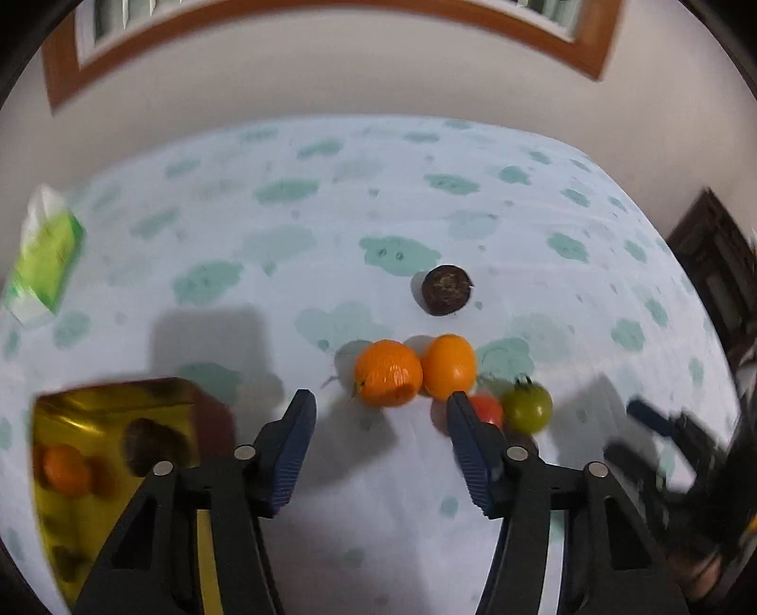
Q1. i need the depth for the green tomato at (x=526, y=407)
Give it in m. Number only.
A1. 0.150

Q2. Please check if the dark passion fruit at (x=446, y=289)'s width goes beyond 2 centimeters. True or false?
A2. True

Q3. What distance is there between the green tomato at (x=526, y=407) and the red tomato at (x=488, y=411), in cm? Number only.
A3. 2.5

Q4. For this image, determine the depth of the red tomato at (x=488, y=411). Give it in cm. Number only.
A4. 15.2

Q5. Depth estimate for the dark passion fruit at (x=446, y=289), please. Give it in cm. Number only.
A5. 20.1

